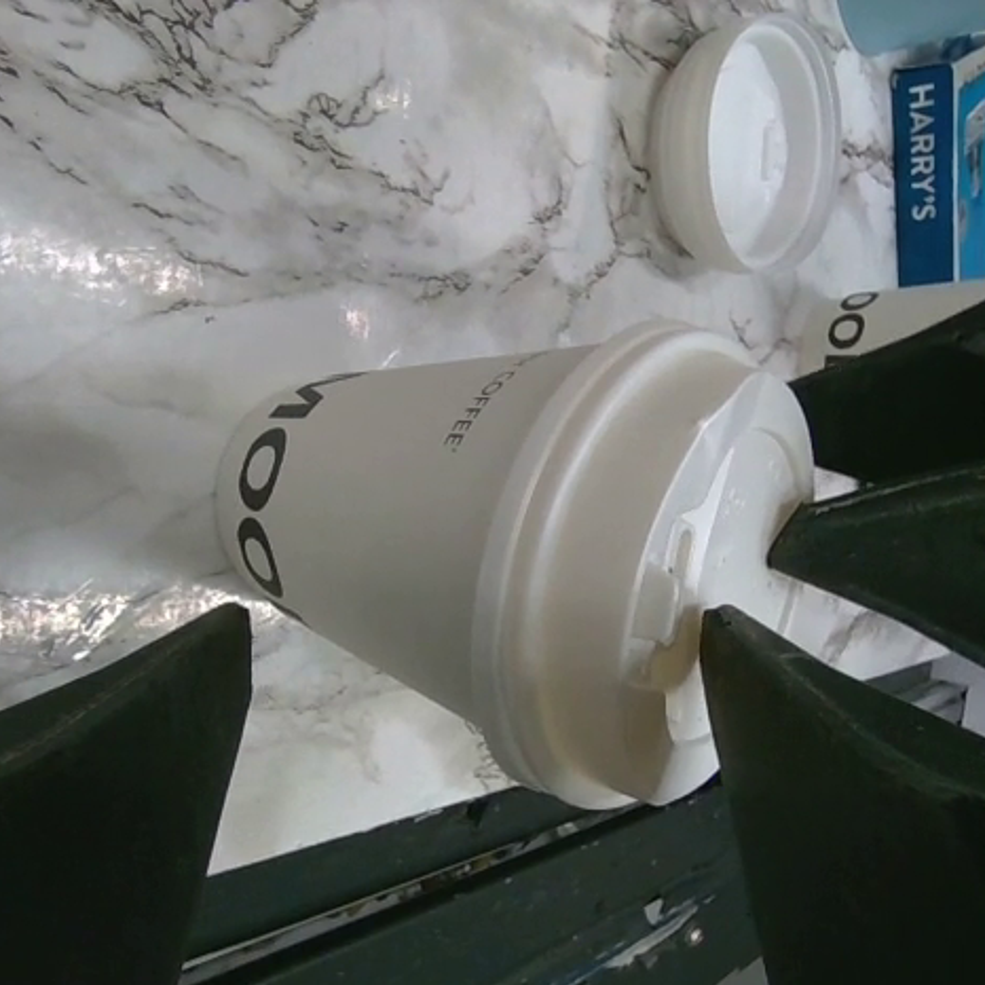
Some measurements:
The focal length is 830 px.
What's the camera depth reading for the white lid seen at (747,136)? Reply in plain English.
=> Around 12.4 inches.
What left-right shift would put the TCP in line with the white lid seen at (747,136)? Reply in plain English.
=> Something like 3.8 inches right.
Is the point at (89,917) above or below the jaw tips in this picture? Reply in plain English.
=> In the picture, the point at (89,917) is below the jaw tips.
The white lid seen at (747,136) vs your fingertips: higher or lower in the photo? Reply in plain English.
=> The white lid seen at (747,136) is higher in the photo.
